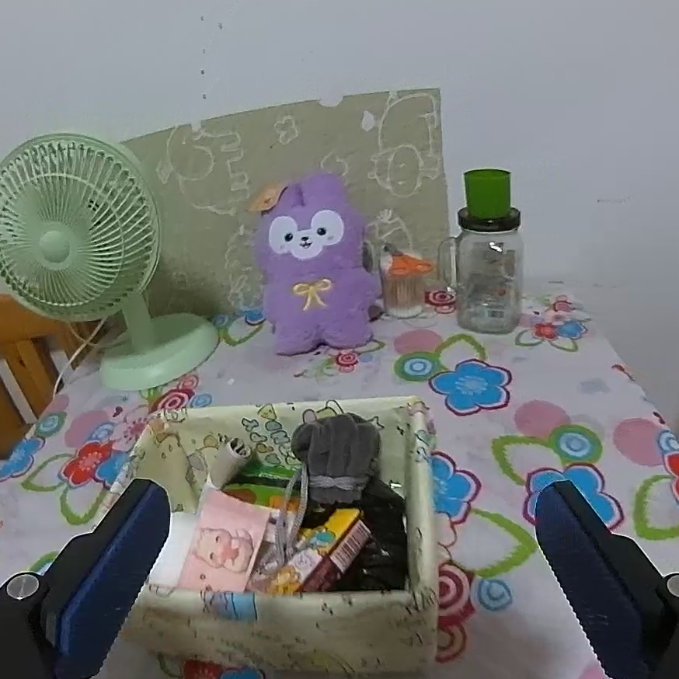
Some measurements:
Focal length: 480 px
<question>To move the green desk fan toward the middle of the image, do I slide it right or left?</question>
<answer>right</answer>
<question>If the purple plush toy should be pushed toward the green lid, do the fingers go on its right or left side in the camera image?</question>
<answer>left</answer>
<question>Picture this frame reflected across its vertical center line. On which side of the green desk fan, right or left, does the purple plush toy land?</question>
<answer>left</answer>
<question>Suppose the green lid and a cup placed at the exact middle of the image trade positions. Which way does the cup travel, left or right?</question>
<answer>right</answer>
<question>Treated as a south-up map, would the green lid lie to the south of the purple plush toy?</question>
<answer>yes</answer>
